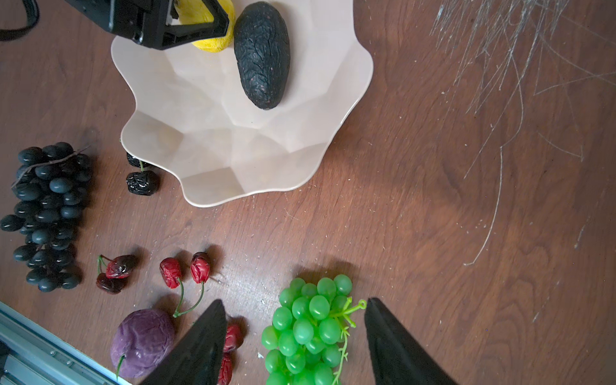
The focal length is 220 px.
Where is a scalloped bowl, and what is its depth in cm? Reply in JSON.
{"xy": [236, 150], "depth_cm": 24.7}
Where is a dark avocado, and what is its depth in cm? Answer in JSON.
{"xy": [260, 34], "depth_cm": 19.7}
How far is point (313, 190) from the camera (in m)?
0.244
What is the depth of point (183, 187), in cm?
20.7
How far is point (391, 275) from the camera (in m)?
0.226
